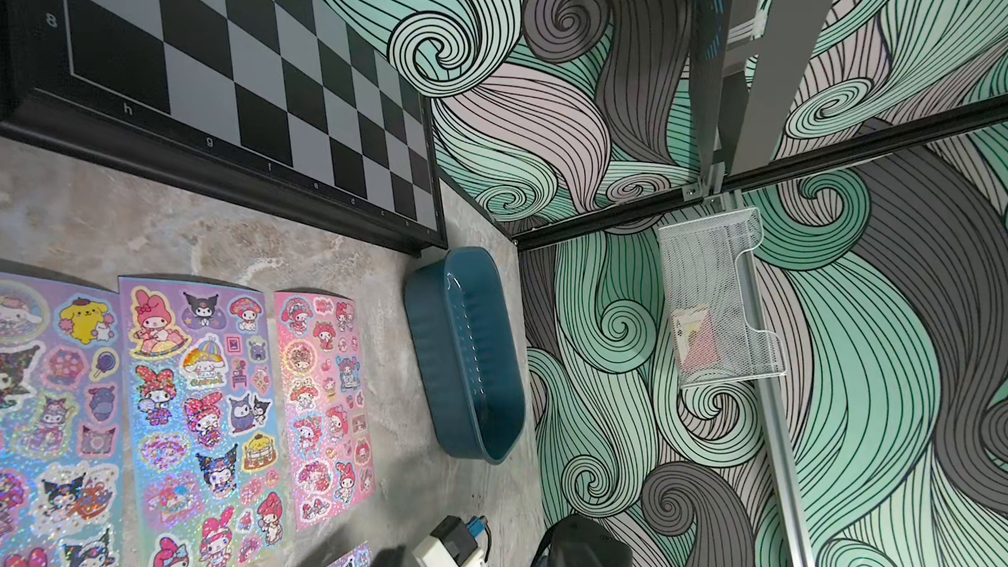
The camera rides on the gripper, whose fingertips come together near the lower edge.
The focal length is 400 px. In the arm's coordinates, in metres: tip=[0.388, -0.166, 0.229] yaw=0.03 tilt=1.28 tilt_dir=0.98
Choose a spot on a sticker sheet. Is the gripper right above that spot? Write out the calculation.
Sticker sheet: pixel (25, 394)
Where the gripper would land: (75, 548)
Offset right in the picture ≈ -0.038 m
Offset up in the picture ≈ 0.060 m
Picture right, in the arm's axes = (cos(yaw), sin(yaw)) = (cos(0.03), sin(0.03)) = (1.000, 0.030)
Picture up, in the arm's axes = (-sin(yaw), cos(yaw)) = (-0.030, 1.000)
Move = offset right · picture right + offset up · picture up = -0.038 · (1.000, 0.030) + 0.060 · (-0.030, 1.000) = (-0.040, 0.059) m
Target = tip + move = (0.388, -0.166) + (-0.040, 0.059) = (0.348, -0.107) m
Distance to move = √((-0.040)² + 0.059²) = 0.071 m
Lined up (within 0.02 m)? 0.071 ≥ 0.02, so no
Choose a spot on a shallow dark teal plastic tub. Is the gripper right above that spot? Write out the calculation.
Shallow dark teal plastic tub: pixel (465, 426)
Where the gripper would land: (75, 548)
Offset right in the picture ≈ 0.287 m
Offset up in the picture ≈ 0.104 m
Picture right, in the arm's axes = (cos(yaw), sin(yaw)) = (cos(0.03), sin(0.03)) = (1.000, 0.030)
Picture up, in the arm's axes = (-sin(yaw), cos(yaw)) = (-0.030, 1.000)
Move = offset right · picture right + offset up · picture up = 0.287 · (1.000, 0.030) + 0.104 · (-0.030, 1.000) = (0.284, 0.113) m
Target = tip + move = (0.388, -0.166) + (0.284, 0.113) = (0.672, -0.053) m
Distance to move = √(0.284² + 0.113²) = 0.306 m
Lined up (within 0.02 m)? 0.306 ≥ 0.02, so no
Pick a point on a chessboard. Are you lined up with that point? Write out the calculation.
Chessboard: pixel (221, 65)
Where the gripper would land: (75, 548)
Offset right in the picture ≈ -0.028 m (measured parallel to the ground, though from here the point appears right of the landing spot)
Offset up in the picture ≈ 0.258 m
Picture right, in the arm's axes = (cos(yaw), sin(yaw)) = (cos(0.03), sin(0.03)) = (1.000, 0.030)
Picture up, in the arm's axes = (-sin(yaw), cos(yaw)) = (-0.030, 1.000)
Move = offset right · picture right + offset up · picture up = -0.028 · (1.000, 0.030) + 0.258 · (-0.030, 1.000) = (-0.036, 0.257) m
Target = tip + move = (0.388, -0.166) + (-0.036, 0.257) = (0.352, 0.091) m
Distance to move = √((-0.036)² + 0.257²) = 0.260 m
Lined up (within 0.02 m)? 0.260 ≥ 0.02, so no
